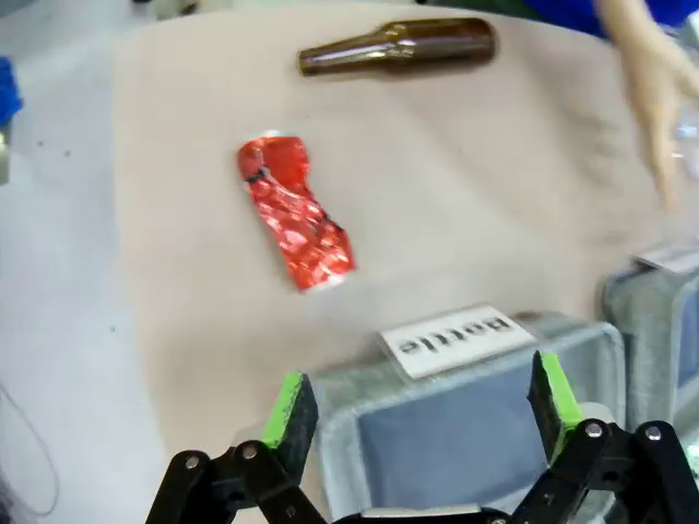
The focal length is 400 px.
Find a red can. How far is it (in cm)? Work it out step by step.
Location: (297, 213)
Edge pixels: (260, 137), (330, 283)
Apparent span = sqrt((330 - 260)^2 + (283 - 137)^2) = 162 px
Real span ≈ 12.3 cm
Distance = focal length * real span / apparent span = 400 * 12.3 / 162 = 30.4 cm
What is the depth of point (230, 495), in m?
0.091
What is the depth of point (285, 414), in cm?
11.4
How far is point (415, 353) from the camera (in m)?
0.307
